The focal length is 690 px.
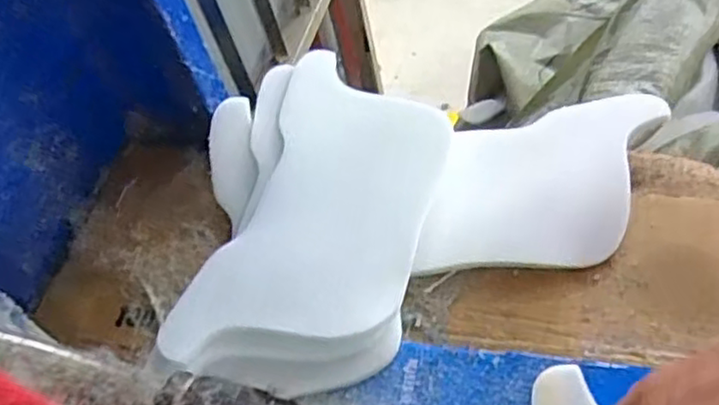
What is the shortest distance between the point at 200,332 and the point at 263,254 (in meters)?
0.064

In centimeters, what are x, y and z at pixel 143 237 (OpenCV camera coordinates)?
(-16.1, 2.6, 51.3)

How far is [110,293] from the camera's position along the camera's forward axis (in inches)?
19.42

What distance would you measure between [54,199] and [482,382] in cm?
33.4

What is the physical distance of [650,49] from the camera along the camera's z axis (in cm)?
64.2

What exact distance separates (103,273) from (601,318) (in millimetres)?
345

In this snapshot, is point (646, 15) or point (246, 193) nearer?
point (246, 193)

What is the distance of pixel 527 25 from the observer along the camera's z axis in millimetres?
926

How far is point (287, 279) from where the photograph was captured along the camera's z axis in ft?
1.447

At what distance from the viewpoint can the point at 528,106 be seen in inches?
33.16

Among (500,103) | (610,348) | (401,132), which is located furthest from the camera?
(500,103)

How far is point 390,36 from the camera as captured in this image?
4.987ft

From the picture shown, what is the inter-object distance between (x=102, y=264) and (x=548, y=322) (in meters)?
0.317

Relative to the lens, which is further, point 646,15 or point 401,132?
point 646,15

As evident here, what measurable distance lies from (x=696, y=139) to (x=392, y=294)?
0.328 m

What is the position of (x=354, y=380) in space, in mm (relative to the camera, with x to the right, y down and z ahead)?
(-3, 107, 415)

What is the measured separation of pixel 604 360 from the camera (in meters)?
0.399

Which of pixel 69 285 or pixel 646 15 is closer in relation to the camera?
pixel 69 285

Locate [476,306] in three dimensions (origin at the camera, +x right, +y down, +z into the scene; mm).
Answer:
(74, 66, 434)

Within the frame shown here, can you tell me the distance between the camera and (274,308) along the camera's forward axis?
1.401 feet

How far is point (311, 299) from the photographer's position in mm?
432

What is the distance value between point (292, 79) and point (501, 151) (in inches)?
6.77

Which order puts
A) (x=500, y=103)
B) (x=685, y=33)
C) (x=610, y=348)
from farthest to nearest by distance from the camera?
(x=500, y=103) → (x=685, y=33) → (x=610, y=348)
